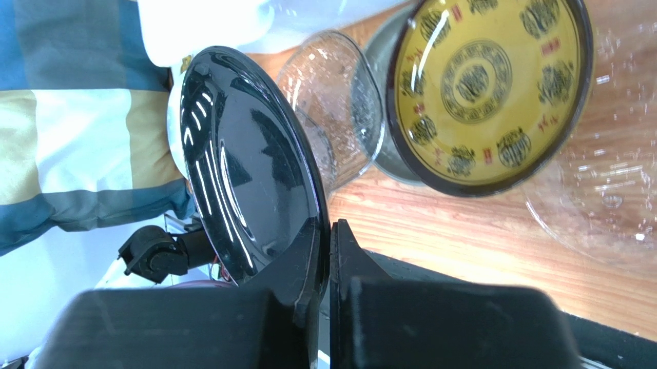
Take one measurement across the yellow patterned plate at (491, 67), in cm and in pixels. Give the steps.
True size ≈ 13.6 cm
Edge pixels: (386, 98), (585, 98)
Apparent size = 585 - 386 = 199 px
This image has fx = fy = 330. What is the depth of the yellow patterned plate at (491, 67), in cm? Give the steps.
Distance = focal length * true size / apparent size = 330 * 13.6 / 199 = 22.6 cm
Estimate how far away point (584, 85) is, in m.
0.184
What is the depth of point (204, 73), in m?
0.178
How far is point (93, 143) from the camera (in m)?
0.573
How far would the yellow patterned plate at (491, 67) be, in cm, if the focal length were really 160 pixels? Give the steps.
Distance = focal length * true size / apparent size = 160 * 13.6 / 199 = 10.9 cm
